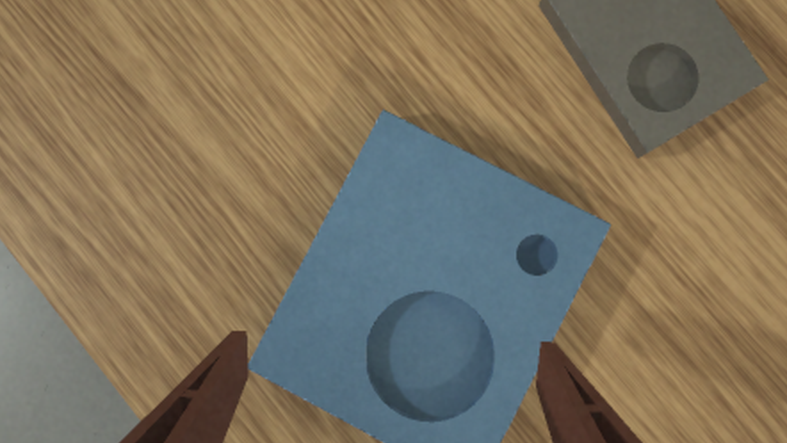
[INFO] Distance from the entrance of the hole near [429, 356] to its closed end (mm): 6 millimetres
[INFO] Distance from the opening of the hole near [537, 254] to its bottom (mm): 6 millimetres
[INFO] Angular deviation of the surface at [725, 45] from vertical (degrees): 90°
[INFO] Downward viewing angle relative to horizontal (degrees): 84°
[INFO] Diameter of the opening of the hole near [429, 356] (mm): 40 millimetres
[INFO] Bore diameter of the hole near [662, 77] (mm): 23 millimetres
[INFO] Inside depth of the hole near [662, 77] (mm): 6 millimetres
